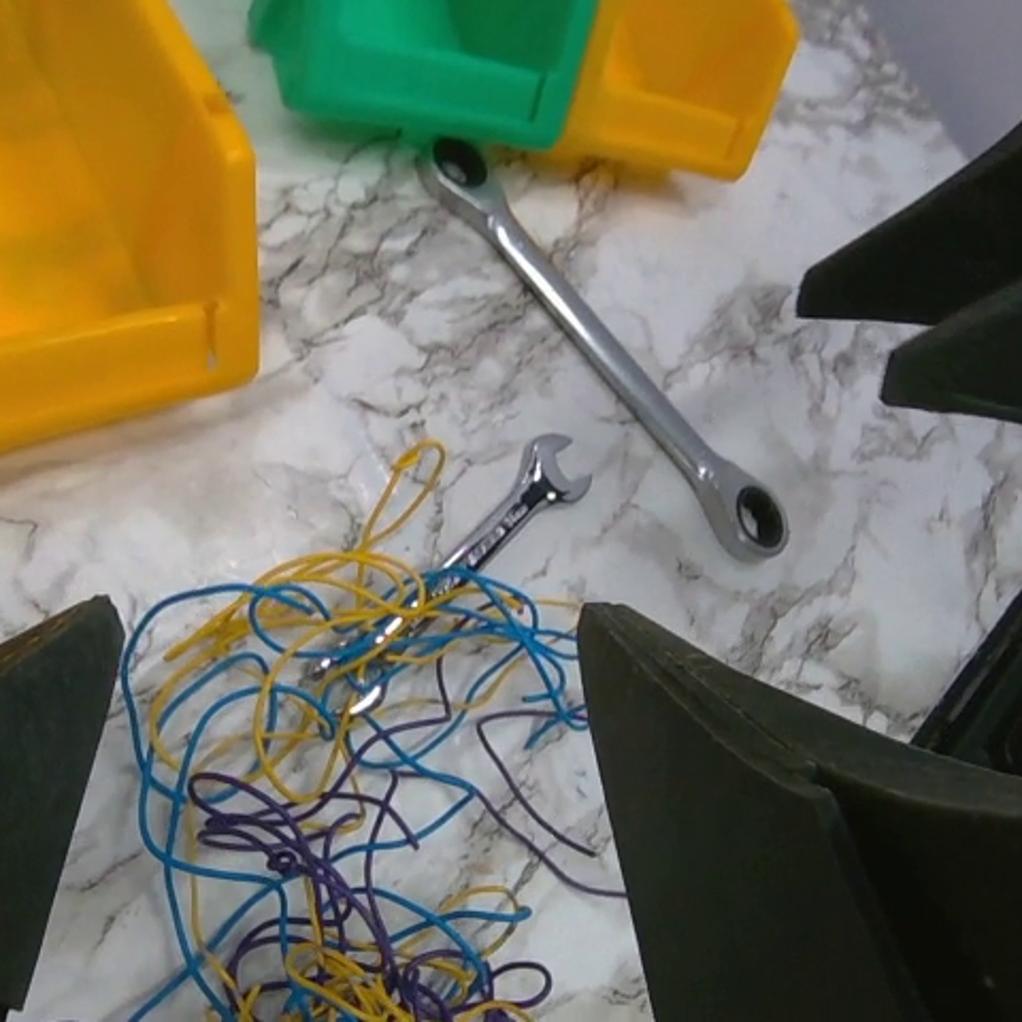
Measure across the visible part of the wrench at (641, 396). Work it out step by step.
True span ~ 22.7 cm
Endpoints: (431, 149), (776, 554)
Span in the image = sqrt((776 - 431)**2 + (554 - 149)**2) = 532 px
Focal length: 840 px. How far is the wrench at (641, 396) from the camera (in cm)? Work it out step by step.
Distance from the camera = focal length * true span / span in the image = 840 * 22.7 / 532 = 35.8 cm
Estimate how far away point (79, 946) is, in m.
0.210
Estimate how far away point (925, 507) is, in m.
0.439
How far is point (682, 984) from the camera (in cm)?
10.0
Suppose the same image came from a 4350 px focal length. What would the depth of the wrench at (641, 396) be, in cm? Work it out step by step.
Distance from the camera = focal length * true span / span in the image = 4350 * 22.7 / 532 = 185.6 cm
